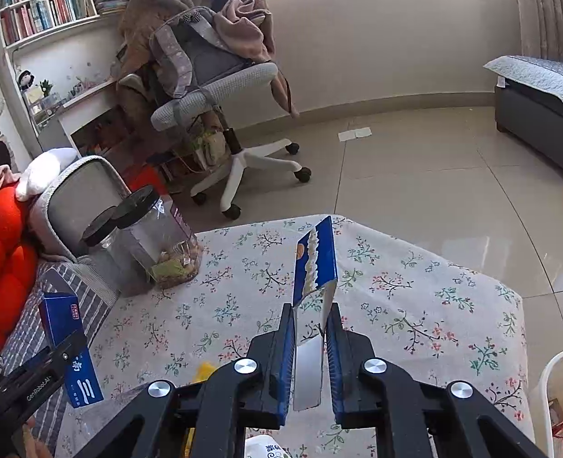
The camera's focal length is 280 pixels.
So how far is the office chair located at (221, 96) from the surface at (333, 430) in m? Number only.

0.902

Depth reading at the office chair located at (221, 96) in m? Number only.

0.823

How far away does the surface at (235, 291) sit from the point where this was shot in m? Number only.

0.406

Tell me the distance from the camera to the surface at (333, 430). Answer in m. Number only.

0.210

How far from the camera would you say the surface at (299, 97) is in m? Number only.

1.615

